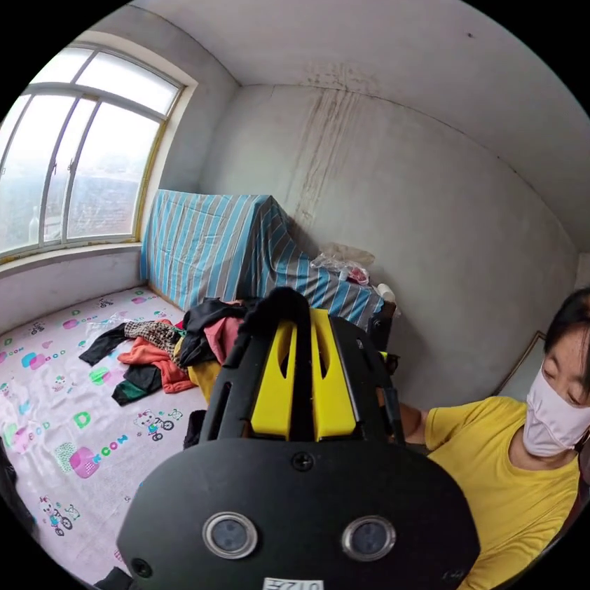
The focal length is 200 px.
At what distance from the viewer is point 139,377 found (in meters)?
0.761

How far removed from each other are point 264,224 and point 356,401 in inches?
51.24

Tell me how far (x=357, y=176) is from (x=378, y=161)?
22.7 cm

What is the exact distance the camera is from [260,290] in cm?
133.1

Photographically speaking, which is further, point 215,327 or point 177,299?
point 177,299

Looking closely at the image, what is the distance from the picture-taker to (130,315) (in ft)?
3.793

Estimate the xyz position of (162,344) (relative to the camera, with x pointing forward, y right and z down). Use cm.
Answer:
(90.7, -71.9, 25.4)

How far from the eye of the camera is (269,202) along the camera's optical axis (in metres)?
1.214

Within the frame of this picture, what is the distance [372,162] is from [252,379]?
5.712 feet

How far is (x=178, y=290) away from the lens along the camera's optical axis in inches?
54.34

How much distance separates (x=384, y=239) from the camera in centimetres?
135.9

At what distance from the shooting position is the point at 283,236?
1333mm

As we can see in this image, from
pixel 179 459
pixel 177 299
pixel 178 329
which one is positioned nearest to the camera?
pixel 179 459

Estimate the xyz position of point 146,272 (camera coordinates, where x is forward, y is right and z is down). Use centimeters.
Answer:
(155.6, -140.5, -24.3)

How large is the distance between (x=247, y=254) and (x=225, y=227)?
23.5 cm

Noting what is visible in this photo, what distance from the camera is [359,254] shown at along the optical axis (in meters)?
1.379

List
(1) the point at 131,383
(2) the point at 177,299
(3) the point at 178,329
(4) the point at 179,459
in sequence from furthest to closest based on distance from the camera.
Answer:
(2) the point at 177,299 > (3) the point at 178,329 > (1) the point at 131,383 > (4) the point at 179,459

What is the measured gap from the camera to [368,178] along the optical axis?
52.16 inches

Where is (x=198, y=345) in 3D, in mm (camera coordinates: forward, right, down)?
(841, -454, 228)

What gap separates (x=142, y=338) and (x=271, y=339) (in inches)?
48.66

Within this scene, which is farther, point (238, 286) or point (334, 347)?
point (238, 286)

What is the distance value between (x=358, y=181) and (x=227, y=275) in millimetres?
1197

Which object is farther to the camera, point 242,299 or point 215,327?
point 242,299
